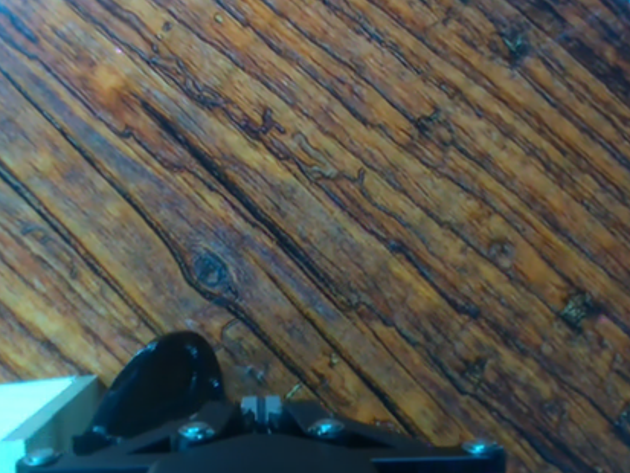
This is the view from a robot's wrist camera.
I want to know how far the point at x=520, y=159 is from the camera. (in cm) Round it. about 45cm
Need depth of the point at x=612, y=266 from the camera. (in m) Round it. about 0.46m
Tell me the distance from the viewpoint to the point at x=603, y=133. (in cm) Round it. about 46cm
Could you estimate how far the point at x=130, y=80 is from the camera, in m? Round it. about 0.43m
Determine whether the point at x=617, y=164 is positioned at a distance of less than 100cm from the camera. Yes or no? yes
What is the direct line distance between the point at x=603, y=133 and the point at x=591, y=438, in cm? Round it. about 20cm
